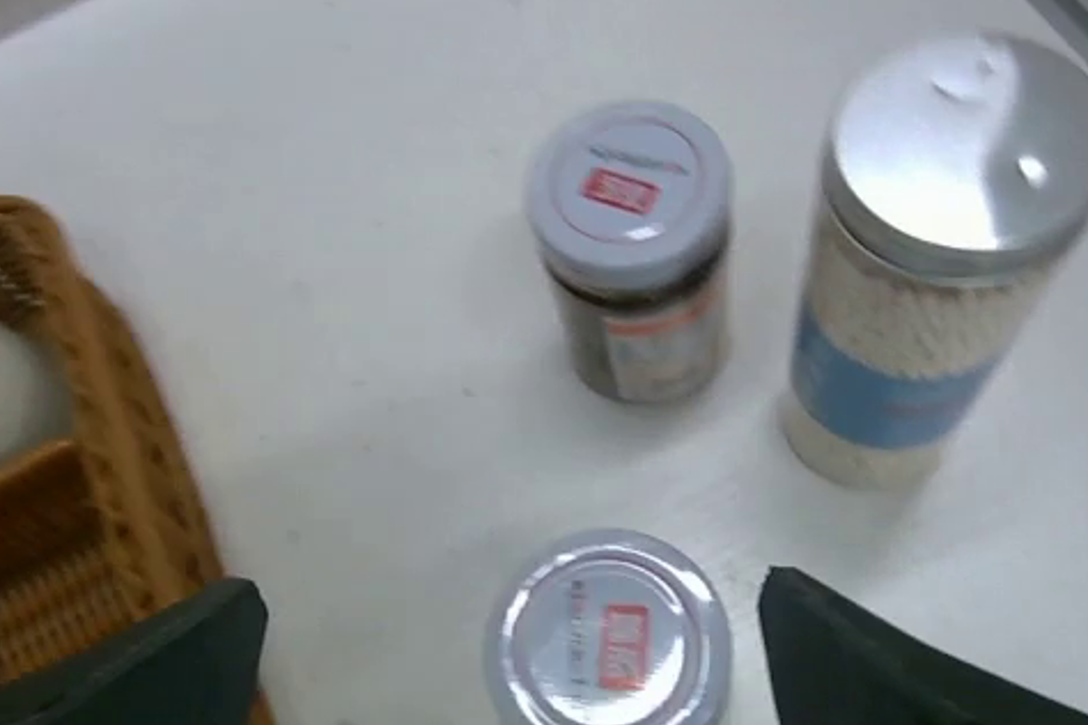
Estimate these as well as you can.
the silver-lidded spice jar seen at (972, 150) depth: 19 centimeters
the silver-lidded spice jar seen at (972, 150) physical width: 6 centimeters
